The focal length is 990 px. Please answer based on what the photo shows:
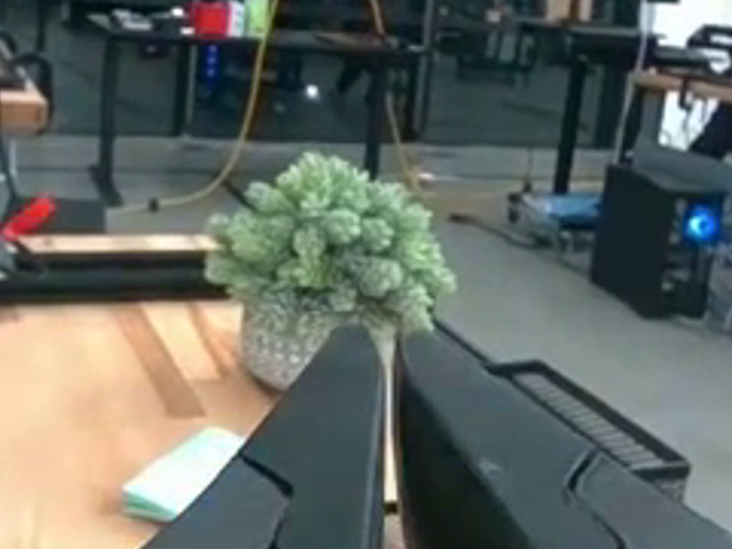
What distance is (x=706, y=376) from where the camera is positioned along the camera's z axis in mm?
3228

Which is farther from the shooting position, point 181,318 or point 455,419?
point 181,318

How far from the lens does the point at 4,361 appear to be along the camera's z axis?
0.629 m

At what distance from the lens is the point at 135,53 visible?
4.518m

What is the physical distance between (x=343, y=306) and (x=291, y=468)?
51.0cm

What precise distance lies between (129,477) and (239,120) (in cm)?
451.1

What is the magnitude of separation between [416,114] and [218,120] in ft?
3.425

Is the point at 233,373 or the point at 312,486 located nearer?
the point at 312,486

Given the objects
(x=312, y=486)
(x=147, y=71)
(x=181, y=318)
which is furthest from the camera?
(x=147, y=71)

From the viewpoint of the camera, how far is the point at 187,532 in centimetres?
6.4

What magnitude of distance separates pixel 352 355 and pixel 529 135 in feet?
17.892

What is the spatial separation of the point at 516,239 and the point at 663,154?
0.887 meters

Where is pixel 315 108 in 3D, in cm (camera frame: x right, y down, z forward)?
(-26.4, -85.8, 505.0)

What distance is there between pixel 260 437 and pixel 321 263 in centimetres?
50.0

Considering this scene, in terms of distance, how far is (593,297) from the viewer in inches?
154.65

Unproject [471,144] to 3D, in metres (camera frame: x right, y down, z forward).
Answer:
(0.560, -0.706, 5.364)

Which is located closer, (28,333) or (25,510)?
(25,510)

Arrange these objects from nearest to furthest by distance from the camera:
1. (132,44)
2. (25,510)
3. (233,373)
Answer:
(25,510)
(233,373)
(132,44)

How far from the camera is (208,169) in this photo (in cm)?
471.6

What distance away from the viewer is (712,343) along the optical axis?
3523 millimetres

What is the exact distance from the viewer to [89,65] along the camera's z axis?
4.663 metres

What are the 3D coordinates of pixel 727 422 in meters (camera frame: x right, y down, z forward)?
(1.021, 0.414, 2.907)

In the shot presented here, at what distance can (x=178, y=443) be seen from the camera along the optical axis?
0.554m
